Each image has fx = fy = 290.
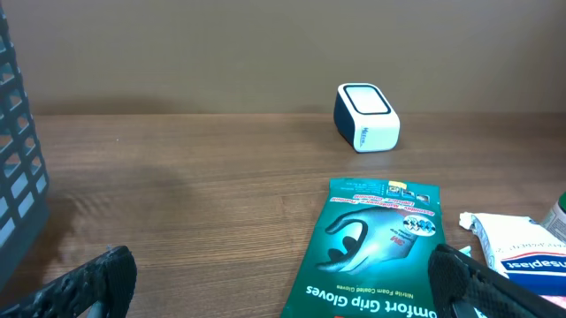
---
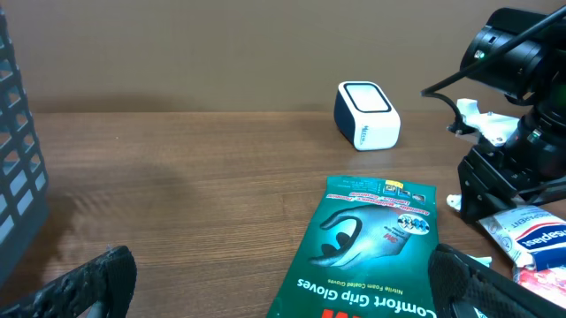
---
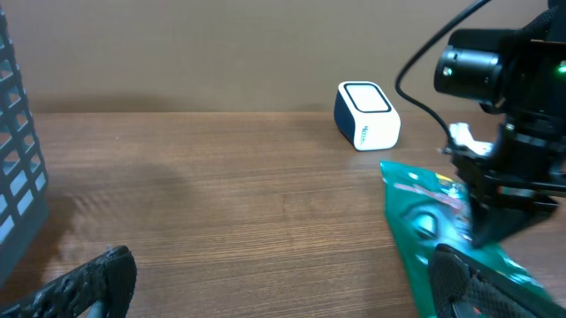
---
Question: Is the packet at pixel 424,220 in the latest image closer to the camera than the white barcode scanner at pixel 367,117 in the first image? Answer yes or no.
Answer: yes

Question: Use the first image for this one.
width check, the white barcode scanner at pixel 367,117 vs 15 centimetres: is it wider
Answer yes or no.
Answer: no

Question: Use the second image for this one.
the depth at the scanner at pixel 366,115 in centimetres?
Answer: ~48.0 centimetres

